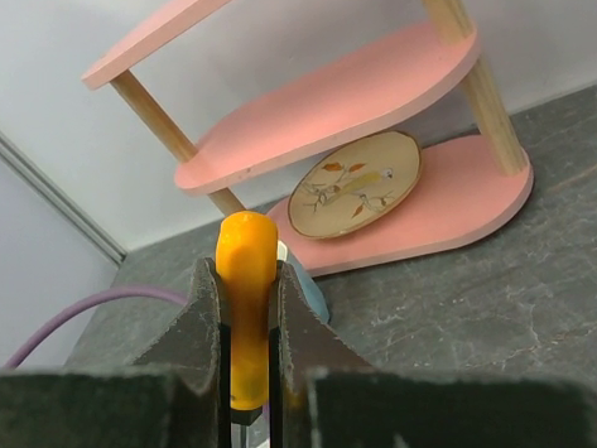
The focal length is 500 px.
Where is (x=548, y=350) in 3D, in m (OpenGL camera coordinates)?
(0.206, -0.104, -0.425)

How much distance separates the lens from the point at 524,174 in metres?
0.54

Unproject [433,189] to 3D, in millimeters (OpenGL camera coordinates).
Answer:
(160, 41, -601)

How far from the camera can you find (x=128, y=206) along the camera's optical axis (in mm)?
1000

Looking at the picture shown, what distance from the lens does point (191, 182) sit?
590mm

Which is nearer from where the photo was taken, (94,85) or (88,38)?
(94,85)

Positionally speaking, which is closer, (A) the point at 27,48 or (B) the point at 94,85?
(B) the point at 94,85

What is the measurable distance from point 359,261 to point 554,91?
0.34 meters

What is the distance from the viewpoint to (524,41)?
24.97 inches

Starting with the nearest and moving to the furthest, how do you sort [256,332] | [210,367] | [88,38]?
[210,367] → [256,332] → [88,38]

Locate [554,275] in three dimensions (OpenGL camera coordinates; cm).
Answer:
(23.4, -4.7, -47.0)

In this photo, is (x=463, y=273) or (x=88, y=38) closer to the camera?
(x=463, y=273)

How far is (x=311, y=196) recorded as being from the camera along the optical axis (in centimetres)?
71.6

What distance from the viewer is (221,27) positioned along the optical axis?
70.4 centimetres

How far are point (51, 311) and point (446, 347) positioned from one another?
2.556 ft

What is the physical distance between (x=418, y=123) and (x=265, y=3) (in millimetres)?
280

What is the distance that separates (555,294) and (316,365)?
43.6 centimetres

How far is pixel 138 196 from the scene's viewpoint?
972 mm

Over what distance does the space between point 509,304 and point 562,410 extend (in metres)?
0.48

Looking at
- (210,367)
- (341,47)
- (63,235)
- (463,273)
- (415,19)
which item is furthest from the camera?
(63,235)

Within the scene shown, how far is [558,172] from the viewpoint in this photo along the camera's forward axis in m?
0.56

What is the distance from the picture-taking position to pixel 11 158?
93.5 centimetres

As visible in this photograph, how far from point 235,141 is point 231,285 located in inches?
19.64
